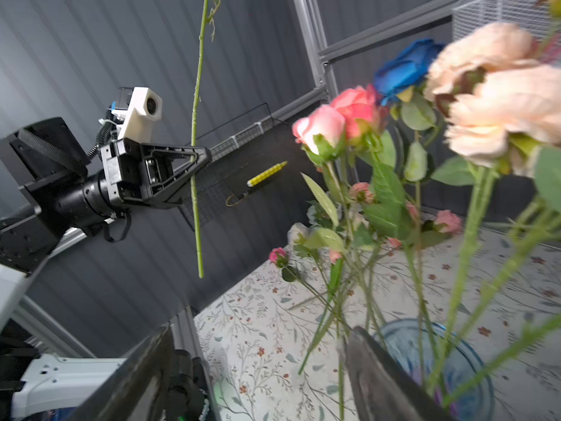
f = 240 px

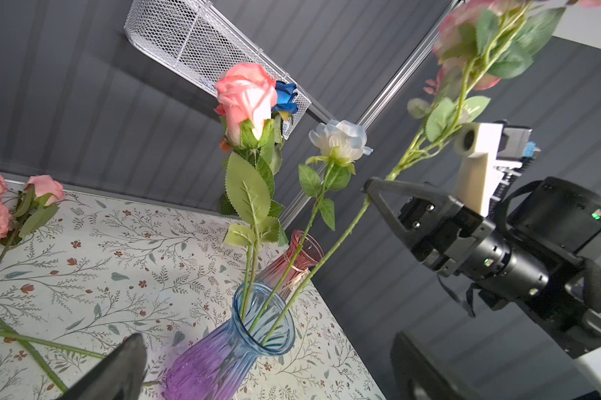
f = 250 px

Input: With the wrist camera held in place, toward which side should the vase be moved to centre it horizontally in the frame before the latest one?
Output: left
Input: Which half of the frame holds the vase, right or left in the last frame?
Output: left
